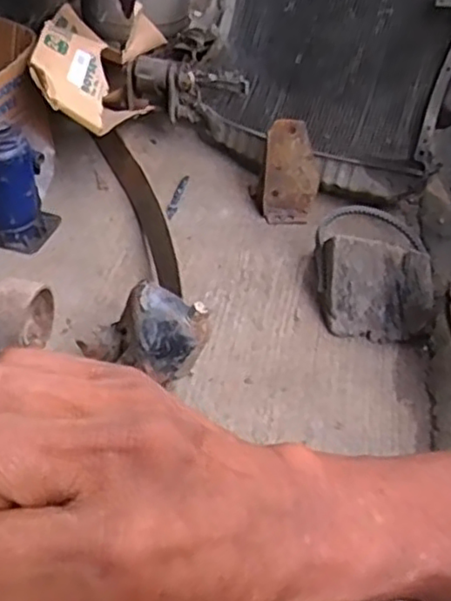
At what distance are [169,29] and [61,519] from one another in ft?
5.590

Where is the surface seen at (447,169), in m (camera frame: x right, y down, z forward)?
(0.506, -0.298, 1.483)

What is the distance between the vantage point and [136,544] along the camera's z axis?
0.534 feet

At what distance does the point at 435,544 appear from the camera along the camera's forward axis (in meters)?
0.261

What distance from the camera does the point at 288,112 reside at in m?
1.385

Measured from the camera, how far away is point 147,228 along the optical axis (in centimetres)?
121.2

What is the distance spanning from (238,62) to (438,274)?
1.990ft

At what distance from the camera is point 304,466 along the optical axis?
0.244 m

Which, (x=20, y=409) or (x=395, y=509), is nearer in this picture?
(x=20, y=409)

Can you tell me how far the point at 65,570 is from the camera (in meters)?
0.158

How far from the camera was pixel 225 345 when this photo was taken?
1069 mm

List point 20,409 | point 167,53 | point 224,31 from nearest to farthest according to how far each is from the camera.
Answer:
point 20,409, point 224,31, point 167,53

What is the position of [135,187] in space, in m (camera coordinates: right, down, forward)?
(-0.179, -0.224, 1.311)

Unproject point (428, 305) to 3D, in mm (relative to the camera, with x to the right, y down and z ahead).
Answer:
(345, 7, 1131)

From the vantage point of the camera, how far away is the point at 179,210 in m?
1.304

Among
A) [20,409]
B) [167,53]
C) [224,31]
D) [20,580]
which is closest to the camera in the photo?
[20,580]

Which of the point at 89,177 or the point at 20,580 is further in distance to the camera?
the point at 89,177

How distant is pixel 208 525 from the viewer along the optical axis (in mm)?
187

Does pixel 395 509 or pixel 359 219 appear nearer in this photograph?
pixel 395 509

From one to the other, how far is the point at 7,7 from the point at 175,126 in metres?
0.452

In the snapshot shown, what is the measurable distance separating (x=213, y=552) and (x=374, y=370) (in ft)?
2.981

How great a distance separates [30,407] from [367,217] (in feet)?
3.753

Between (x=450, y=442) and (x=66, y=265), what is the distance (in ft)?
2.251
